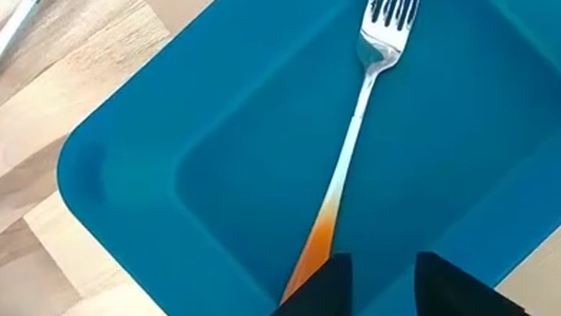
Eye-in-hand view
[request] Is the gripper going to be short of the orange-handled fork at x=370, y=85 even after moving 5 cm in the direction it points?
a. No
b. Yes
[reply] b. Yes
